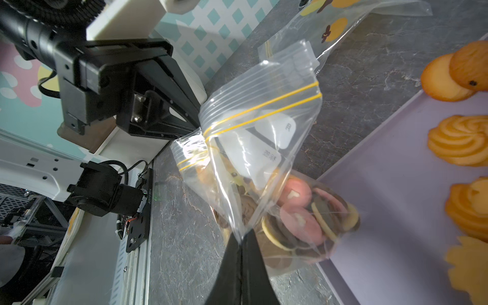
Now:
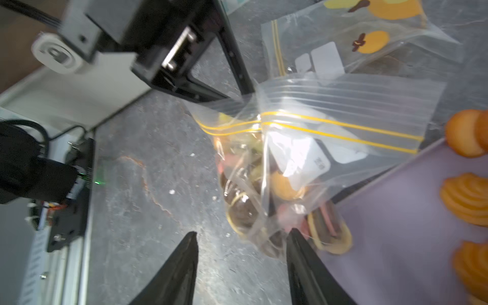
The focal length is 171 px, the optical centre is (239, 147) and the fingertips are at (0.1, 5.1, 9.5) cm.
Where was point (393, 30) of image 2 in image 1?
[351, 14]
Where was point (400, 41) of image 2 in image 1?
[357, 20]
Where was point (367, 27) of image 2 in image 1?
[331, 19]
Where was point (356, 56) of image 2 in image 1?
[325, 46]
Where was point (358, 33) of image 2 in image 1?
[325, 27]
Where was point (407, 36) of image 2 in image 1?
[362, 13]
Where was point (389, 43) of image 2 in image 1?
[348, 25]
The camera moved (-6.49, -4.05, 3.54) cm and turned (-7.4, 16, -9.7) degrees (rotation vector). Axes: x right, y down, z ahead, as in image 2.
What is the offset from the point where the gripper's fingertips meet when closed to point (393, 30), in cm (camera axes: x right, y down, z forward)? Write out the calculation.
Same point in image 1: (351, 14)
Lens distortion: small
Without the rotation = (351, 14) rotated by (7.4, -16, 9.7) degrees = (320, 16)
Parallax in x = 320 - 393 = -73 px
Pixels from centre = 320 - 239 = 81 px
Depth = (focal length · move right - pixels from centre · move ahead) / parallax = (171 · (-6.49) - 81 · 3.54) / (-73) = (-1109.79 - 286.74) / (-73) = -1396.53 / (-73) = 19.1 cm
Right of the camera ≈ 17.2 cm
Down from the camera ≈ -12.1 cm
Offset = (right, down, depth) - fingertips = (17.2, -12.1, 19.1) - (0.1, 5.1, 9.5) = (17.1, -17.2, 9.6) cm
Would closing now pinch that exact spot? no
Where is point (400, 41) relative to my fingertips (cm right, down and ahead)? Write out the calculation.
Same point in image 1: (357, 20)
Lens distortion: small
Without the rotation = (357, 20) rotated by (7.4, -16, 9.7) degrees = (323, 24)
Parallax in x = 323 - 400 = -77 px
Pixels from centre = 323 - 239 = 84 px
Depth = (focal length · move right - pixels from centre · move ahead) / parallax = (171 · (-6.49) - 84 · 3.54) / (-77) = (-1109.79 - 297.36) / (-77) = -1407.15 / (-77) = 18.3 cm
Right of the camera ≈ 17.3 cm
Down from the camera ≈ -10.6 cm
Offset = (right, down, depth) - fingertips = (17.3, -10.6, 18.3) - (0.1, 5.1, 9.5) = (17.2, -15.7, 8.8) cm
Would closing now pinch that exact spot? no
